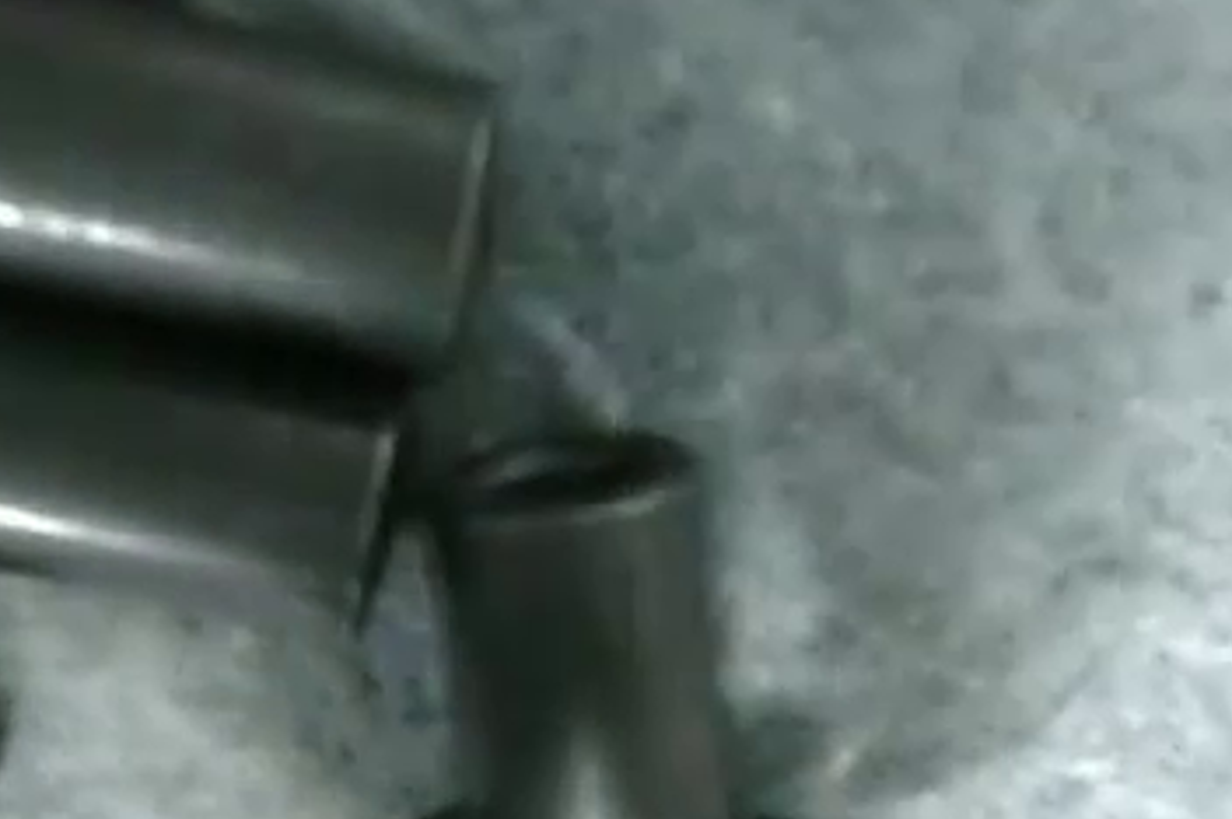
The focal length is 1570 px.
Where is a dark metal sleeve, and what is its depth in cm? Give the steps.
Position in the image: (75, 138)
Edge pixels: (133, 304), (196, 20)
Size in pixels = √((196 − 133)² + (304 − 20)²) = 291 px
True size ≈ 1.6 cm
Distance = focal length × true size / size in pixels = 1570 × 1.6 / 291 = 8.6 cm
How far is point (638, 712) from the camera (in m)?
0.105
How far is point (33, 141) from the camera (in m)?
0.087
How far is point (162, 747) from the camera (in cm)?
11.3
